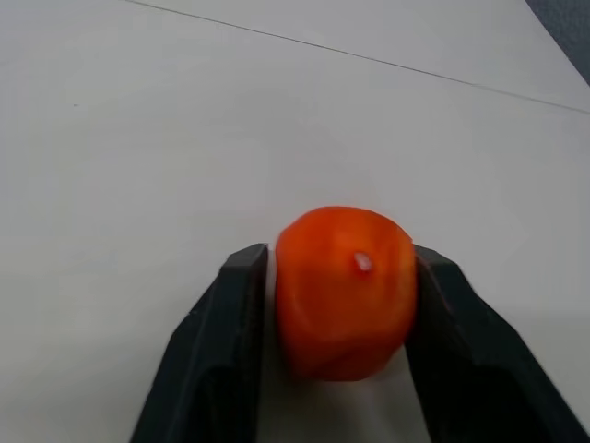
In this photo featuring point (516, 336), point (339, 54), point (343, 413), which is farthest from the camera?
point (339, 54)

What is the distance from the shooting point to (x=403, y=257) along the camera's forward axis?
0.081 metres

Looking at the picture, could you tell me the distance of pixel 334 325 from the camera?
0.072 metres

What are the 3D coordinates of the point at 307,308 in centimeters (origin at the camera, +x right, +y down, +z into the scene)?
(0.3, 1.8, 7.5)

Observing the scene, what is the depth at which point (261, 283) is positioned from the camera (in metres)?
0.081

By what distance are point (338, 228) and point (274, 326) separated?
0.104ft

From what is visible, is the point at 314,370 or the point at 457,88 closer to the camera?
the point at 314,370

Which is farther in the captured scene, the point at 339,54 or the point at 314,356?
the point at 339,54

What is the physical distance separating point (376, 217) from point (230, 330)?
45mm

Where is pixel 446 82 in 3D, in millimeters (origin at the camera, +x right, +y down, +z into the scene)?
(83, -74, 194)

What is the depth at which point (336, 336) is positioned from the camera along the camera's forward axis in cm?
7.2

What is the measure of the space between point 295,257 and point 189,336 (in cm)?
2.9

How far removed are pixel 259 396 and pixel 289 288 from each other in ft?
0.080

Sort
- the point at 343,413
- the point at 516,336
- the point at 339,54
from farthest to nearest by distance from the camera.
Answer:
the point at 339,54
the point at 343,413
the point at 516,336

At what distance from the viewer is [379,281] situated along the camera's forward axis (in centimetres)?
7.5

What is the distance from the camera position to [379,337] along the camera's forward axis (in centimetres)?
7.2

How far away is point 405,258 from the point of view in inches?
3.18

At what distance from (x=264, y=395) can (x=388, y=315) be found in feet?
0.111

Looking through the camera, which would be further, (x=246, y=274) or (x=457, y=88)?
(x=457, y=88)

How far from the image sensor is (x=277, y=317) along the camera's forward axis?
0.271 ft

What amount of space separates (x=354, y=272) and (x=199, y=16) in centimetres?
16.5

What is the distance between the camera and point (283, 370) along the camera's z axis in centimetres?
8.6

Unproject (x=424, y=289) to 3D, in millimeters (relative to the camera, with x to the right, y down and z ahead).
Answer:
(28, 14, 76)
